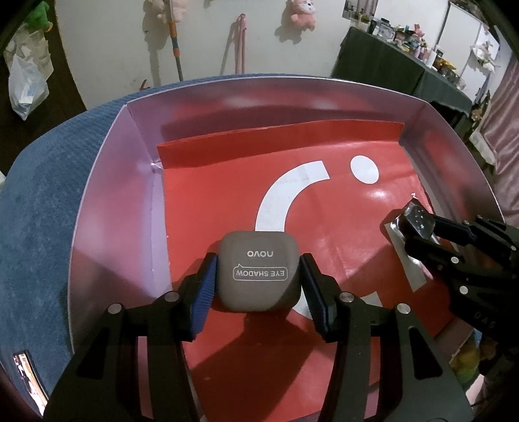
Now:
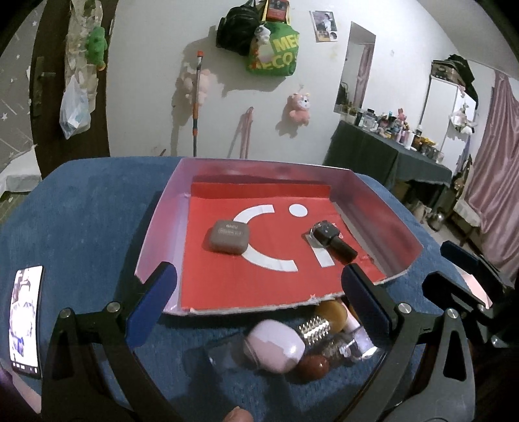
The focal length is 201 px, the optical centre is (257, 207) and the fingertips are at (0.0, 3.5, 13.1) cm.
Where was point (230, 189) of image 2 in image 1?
[242, 139]
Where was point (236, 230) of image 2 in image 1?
[274, 264]
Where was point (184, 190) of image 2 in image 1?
[148, 155]
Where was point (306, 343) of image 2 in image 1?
out of view
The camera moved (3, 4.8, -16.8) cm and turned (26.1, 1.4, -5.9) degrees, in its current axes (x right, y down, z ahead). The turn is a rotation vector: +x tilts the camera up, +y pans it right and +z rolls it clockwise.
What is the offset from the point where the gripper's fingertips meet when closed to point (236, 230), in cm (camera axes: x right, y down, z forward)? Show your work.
In image 1: (274, 264)
Lens distortion: small
With the camera's turn undone = (274, 264) rotated by (-26.1, -1.4, 5.9) degrees = (260, 389)
Parallax in y = 389 − 230 = 159 px
Pixels from centre = 389 − 207 = 182 px
Depth = (focal length × move down − pixels from centre × move ahead) ÷ parallax = (201 × 4.8 − 182 × (-16.8)) ÷ 159 = (964.8 − (-3057.6)) ÷ 159 = 4022.4 ÷ 159 = 25.3 cm
Right of the camera = (x − centre x) × depth ÷ focal length = (236 − 257) × 25.3 ÷ 201 = -2.6 cm
Down from the camera = (y − centre y) × depth ÷ focal length = (230 − 207) × 25.3 ÷ 201 = 2.9 cm
Offset = (right, down, depth) − fingertips = (-2.6, 2.9, 25.3) − (0.0, 3.5, 13.1) = (-2.6, -0.6, 12.2) cm
Is that point where the fingertips would close? no
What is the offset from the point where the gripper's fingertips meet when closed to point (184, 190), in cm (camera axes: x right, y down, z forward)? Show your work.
In image 1: (148, 155)
Lens distortion: noticeable, but triangulation still works here
With the camera's turn undone = (148, 155) rotated by (-26.1, -1.4, 5.9) degrees = (145, 237)
Parallax in y = 237 − 190 = 47 px
Pixels from centre = 237 − 207 = 30 px
Depth = (focal length × move down − pixels from centre × move ahead) ÷ parallax = (201 × 4.8 − 30 × (-16.8)) ÷ 47 = (964.8 − (-504)) ÷ 47 = 1468.8 ÷ 47 = 31.3 cm
Right of the camera ≈ -12.1 cm
Down from the camera ≈ -2.9 cm
Offset = (right, down, depth) − fingertips = (-12.1, -2.9, 31.3) − (0.0, 3.5, 13.1) = (-12.1, -6.4, 18.2) cm
Is that point where the fingertips would close? no
